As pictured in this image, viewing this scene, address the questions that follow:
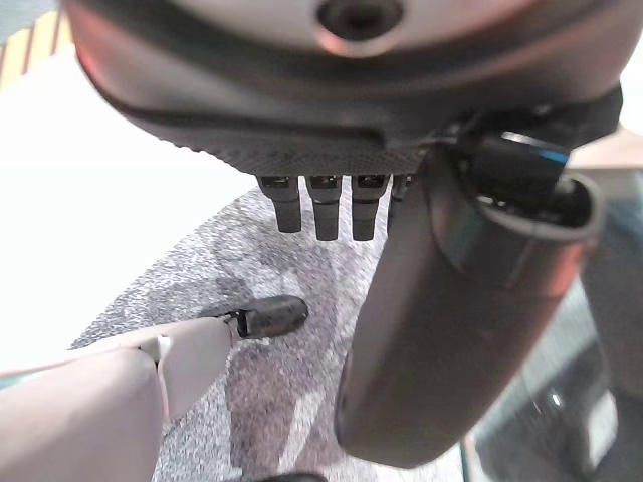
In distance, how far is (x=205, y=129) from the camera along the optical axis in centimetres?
6.1

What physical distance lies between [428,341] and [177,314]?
1.775 ft

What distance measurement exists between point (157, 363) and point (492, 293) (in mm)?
247

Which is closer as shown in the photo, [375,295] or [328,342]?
[375,295]

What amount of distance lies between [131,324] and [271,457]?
0.320 m

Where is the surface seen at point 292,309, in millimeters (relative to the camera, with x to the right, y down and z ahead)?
(-78, 95, 519)

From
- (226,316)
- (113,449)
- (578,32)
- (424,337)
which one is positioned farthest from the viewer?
(226,316)

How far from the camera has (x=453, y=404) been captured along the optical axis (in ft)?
0.244

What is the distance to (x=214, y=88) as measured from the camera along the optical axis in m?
0.052

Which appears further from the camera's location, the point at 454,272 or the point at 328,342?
the point at 328,342

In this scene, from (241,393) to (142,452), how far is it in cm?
37.1

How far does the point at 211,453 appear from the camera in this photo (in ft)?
1.632

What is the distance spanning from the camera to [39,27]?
0.529m

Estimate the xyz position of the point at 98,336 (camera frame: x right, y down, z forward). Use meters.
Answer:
(-0.392, 0.134, 0.497)

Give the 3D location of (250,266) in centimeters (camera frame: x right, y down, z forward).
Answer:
(-15.7, 2.2, 54.2)

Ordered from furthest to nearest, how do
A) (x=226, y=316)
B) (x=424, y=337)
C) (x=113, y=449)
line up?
(x=226, y=316)
(x=113, y=449)
(x=424, y=337)

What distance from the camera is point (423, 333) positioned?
6.6cm

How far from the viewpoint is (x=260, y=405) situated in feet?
1.699

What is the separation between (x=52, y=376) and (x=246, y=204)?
1.387ft

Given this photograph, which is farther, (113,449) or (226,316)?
(226,316)

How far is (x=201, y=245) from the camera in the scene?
0.534 metres

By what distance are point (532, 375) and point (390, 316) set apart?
27.23 inches

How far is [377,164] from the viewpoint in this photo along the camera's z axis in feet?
0.243
